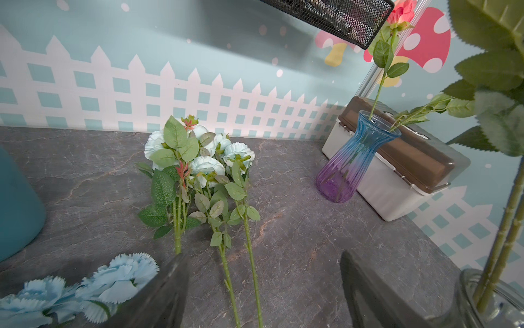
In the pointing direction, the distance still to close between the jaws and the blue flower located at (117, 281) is 2.3 inches.
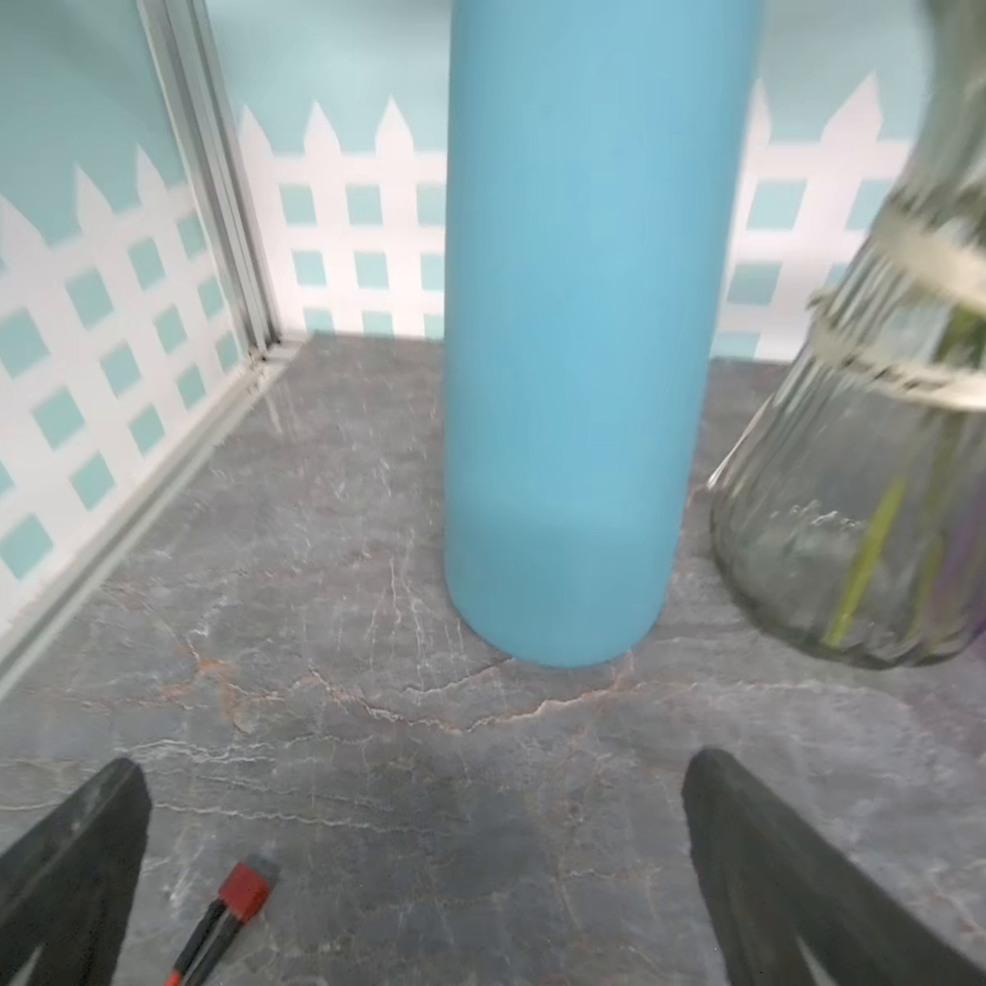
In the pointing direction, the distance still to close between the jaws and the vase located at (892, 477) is 3.6 inches.
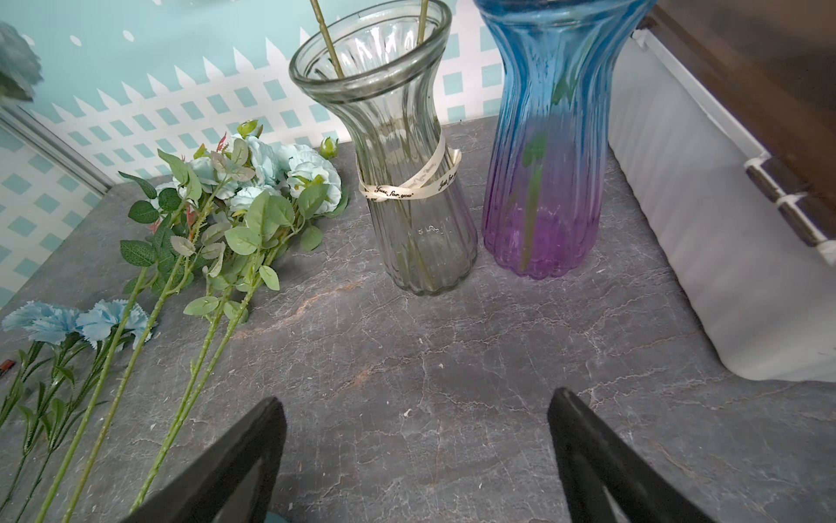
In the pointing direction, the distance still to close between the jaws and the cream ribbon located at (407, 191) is 5.8 inches.
